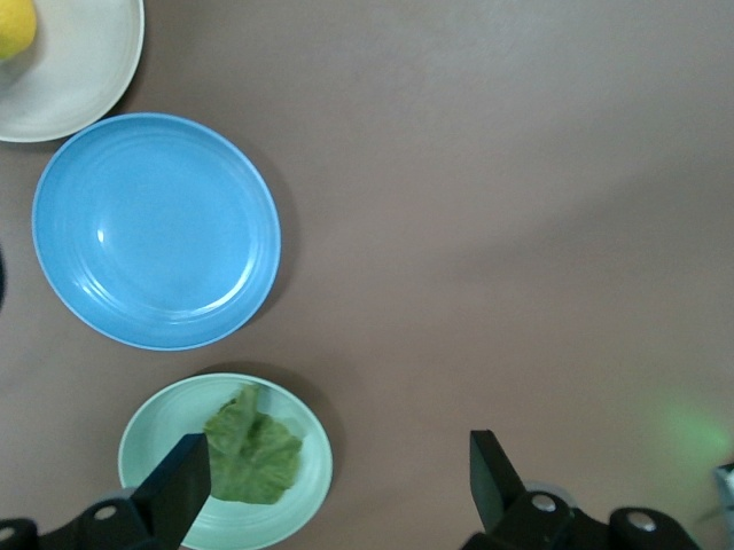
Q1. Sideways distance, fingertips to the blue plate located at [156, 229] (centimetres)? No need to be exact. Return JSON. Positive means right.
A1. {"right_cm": -17}

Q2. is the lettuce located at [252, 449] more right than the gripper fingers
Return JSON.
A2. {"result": false}

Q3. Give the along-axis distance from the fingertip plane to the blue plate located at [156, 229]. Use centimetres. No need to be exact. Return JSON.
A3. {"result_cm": 23}

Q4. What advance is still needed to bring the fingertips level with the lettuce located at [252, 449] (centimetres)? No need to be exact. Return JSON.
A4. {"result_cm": 26}

